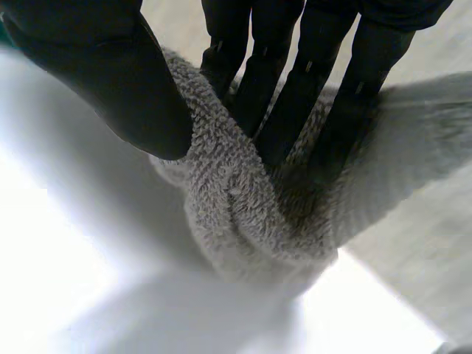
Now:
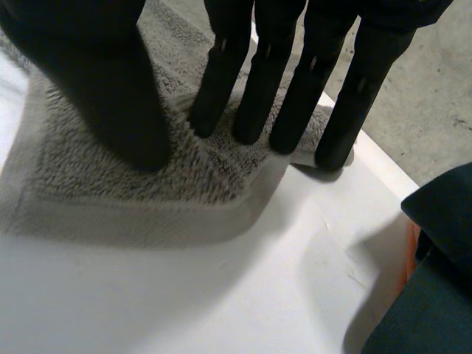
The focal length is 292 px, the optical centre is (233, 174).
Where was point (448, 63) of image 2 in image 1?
[401, 213]
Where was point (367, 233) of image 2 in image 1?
out of view
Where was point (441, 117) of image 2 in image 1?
[404, 257]
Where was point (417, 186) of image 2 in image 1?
[395, 321]
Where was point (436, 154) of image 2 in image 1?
[406, 290]
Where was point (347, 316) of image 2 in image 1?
out of view
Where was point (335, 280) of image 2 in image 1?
out of view
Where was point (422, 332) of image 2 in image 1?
out of view
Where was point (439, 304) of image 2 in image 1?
out of view
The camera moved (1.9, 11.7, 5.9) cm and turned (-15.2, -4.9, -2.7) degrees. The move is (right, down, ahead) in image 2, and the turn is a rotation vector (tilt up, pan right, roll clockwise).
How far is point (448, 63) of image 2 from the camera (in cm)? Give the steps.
In image 1: (401, 213)
Lens distortion: small
Corrected for the turn = (401, 213) rotated by (15.2, 4.9, 2.7) degrees = (435, 144)
Parallax in y = 144 - 63 = 81 px
Pixels from centre = 144 - 174 = -30 px
Depth = (focal length × move down - pixels from centre × move ahead) / parallax = (292 × 11.7 - (-30) × 5.9) / 81 = (3416.4 - (-177)) / 81 = 3593.4 / 81 = 44.4 cm
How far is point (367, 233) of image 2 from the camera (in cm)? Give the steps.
In image 1: out of view, so can't triangulate
Depth ≈ 22.9 cm
